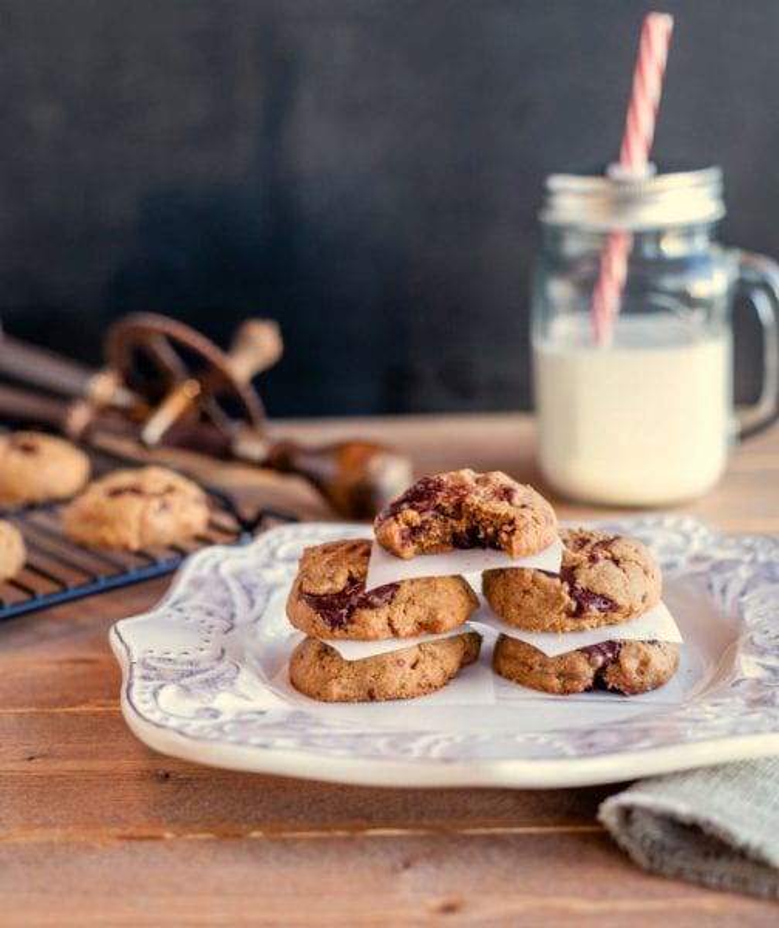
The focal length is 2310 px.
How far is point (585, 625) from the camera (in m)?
0.73
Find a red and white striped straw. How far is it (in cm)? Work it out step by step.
Pixel: (632, 164)
Endpoints: (598, 344), (660, 13)
Span in pixels = √((660 − 598)² + (344 − 13)²) = 337 px
True span ≈ 14.0 cm
Distance = focal length × true span ÷ span in pixels = 2310 × 14.0 ÷ 337 = 96.0 cm
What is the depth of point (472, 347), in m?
1.19
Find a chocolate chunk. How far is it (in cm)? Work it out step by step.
Pixel: (348, 602)
Endpoints: (312, 608), (396, 591)
Span in pixels = √((396 − 312)² + (608 − 591)²) = 86 px
True span ≈ 2.7 cm
Distance = focal length × true span ÷ span in pixels = 2310 × 2.7 ÷ 86 = 72.5 cm
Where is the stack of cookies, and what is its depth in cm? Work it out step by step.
Pixel: (449, 597)
Endpoints: (288, 600), (659, 597)
Span in pixels = √((659 − 288)² + (600 − 597)²) = 371 px
True span ≈ 11.8 cm
Distance = focal length × true span ÷ span in pixels = 2310 × 11.8 ÷ 371 = 73.5 cm
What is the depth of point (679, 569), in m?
0.84
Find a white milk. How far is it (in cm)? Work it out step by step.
Pixel: (632, 412)
Endpoints: (537, 409), (730, 412)
Span in pixels = √((730 − 537)² + (412 − 409)²) = 193 px
True span ≈ 8.4 cm
Distance = focal length × true span ÷ span in pixels = 2310 × 8.4 ÷ 193 = 100.5 cm
